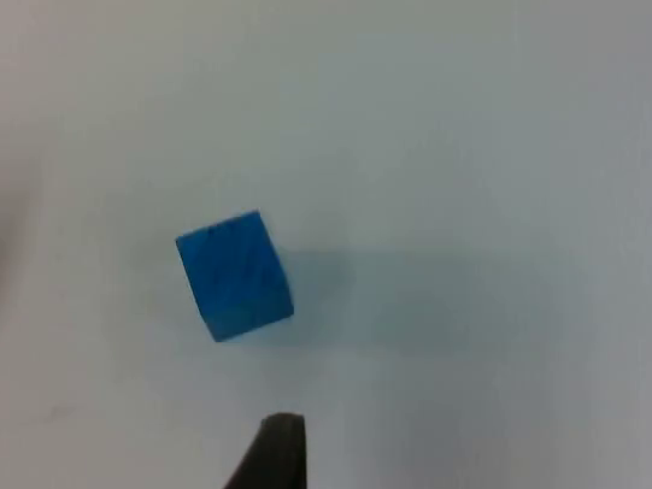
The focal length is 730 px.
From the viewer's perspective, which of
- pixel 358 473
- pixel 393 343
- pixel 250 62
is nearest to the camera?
pixel 358 473

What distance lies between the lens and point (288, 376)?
0.411m

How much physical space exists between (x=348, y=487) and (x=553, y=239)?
0.191m

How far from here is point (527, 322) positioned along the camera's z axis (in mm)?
421

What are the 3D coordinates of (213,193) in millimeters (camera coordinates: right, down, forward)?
(-71, -33, 467)

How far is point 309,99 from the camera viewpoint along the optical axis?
499 mm

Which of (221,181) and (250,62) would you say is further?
(250,62)

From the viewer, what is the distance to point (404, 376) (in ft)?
1.340

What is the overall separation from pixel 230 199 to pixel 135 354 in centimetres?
11.4

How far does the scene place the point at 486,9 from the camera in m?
0.531

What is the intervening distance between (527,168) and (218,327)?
0.719ft

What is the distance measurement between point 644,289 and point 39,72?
419 mm

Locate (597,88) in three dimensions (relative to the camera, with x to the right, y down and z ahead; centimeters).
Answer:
(17.9, -10.3, 49.6)

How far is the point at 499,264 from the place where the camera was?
0.438 metres

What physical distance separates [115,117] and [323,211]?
0.159 meters

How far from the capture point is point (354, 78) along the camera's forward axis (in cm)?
50.6

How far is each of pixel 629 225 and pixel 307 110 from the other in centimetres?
21.5

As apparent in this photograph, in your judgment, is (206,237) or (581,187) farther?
(581,187)

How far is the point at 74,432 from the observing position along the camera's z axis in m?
0.400

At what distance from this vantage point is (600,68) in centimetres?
50.4

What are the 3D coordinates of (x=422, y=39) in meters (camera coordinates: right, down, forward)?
(0.067, -0.143, 0.520)

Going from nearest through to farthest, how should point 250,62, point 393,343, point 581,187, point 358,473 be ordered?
point 358,473 → point 393,343 → point 581,187 → point 250,62

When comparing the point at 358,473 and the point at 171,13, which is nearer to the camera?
the point at 358,473
